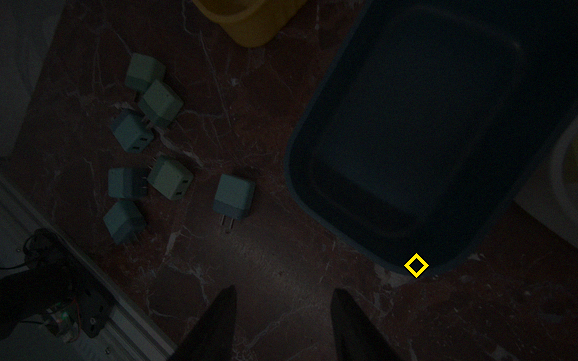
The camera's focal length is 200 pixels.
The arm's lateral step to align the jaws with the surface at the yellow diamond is eleven centimetres right.
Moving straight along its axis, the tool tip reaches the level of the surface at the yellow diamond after six centimetres.
